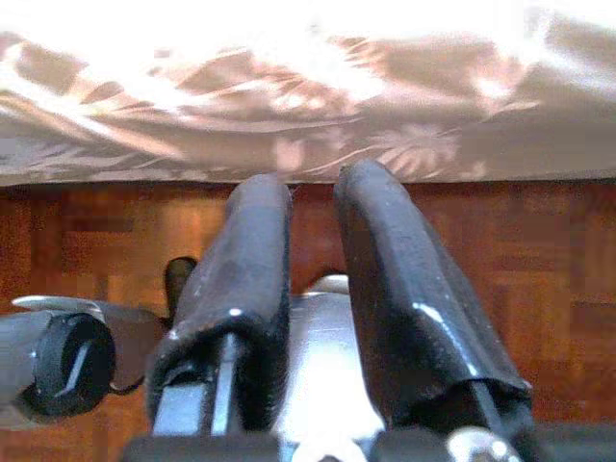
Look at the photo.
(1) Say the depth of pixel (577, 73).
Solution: 0.30 metres
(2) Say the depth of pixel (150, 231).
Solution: 0.73 metres
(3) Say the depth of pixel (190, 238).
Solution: 0.72 metres
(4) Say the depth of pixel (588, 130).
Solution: 0.35 metres
